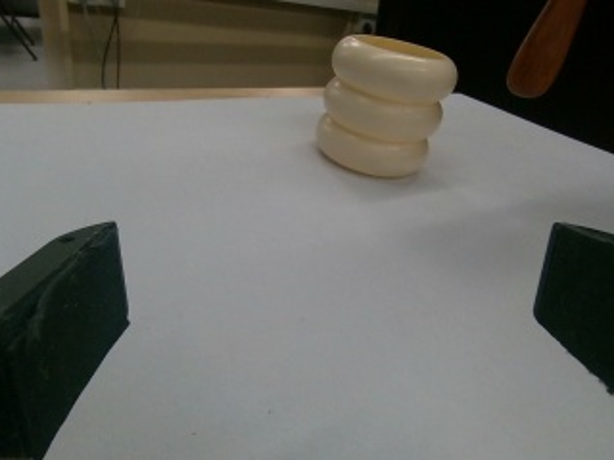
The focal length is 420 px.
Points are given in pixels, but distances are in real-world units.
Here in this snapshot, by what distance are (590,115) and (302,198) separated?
0.828 metres

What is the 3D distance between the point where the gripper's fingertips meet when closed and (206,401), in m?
0.091

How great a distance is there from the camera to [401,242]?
286mm

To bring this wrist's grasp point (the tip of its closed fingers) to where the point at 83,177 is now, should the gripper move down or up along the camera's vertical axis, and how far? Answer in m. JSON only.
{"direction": "up", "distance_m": 0.038}

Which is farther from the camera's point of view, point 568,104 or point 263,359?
point 568,104

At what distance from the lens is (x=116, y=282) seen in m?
0.085

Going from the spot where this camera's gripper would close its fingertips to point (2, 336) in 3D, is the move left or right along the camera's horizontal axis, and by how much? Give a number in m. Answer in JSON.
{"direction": "left", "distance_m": 0.045}

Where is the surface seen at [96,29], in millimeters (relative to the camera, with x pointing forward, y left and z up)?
(1334, 695, 663)

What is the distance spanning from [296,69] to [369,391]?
1705mm

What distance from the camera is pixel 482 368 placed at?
0.670 feet

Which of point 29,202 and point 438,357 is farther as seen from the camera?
point 29,202

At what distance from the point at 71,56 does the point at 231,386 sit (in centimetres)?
154.2

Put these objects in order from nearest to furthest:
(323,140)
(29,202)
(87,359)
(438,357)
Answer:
(87,359)
(438,357)
(29,202)
(323,140)

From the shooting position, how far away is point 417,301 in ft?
0.778

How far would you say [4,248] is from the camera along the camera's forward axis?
0.663 feet

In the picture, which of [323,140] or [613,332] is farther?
[323,140]

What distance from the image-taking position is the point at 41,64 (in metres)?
2.558

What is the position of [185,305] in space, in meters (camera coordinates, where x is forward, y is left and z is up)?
(0.198, 0.059, -0.037)

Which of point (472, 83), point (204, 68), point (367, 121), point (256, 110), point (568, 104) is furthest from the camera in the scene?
point (204, 68)

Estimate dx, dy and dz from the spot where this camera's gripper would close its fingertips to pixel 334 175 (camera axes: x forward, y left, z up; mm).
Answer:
(242, -19, 48)

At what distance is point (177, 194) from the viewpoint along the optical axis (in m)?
0.279

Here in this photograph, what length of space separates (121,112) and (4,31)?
11.998 ft

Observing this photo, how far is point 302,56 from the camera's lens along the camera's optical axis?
169.8cm

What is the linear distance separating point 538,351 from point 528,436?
0.058m

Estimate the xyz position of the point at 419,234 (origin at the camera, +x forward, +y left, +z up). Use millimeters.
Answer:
(301, -79, -3)

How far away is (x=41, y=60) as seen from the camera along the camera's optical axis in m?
2.604

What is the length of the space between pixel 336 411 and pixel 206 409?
0.170 feet
